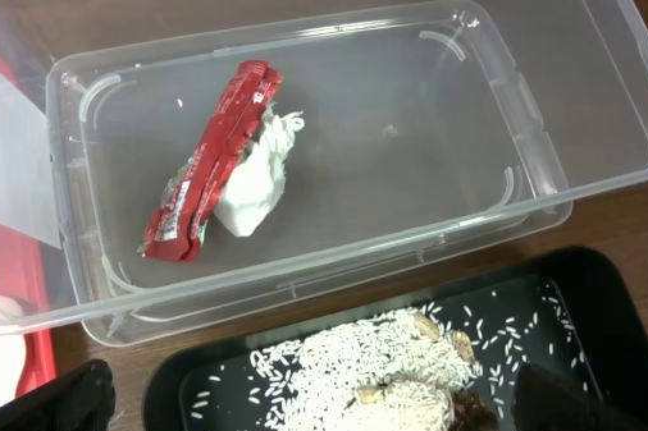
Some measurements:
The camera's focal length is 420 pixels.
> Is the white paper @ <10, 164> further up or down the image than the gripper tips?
up
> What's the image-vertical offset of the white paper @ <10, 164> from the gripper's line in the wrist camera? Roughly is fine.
21 millimetres up
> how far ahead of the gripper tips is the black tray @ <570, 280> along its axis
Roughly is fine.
153 millimetres
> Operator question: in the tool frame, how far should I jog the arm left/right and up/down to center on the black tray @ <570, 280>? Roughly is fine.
162 millimetres right, then 67 millimetres down
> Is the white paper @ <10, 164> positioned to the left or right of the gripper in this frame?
left
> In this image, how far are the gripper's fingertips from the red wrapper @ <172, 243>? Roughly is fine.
136 millimetres
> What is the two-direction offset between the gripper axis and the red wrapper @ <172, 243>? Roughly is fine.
71 millimetres left, then 22 millimetres down
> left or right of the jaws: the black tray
right
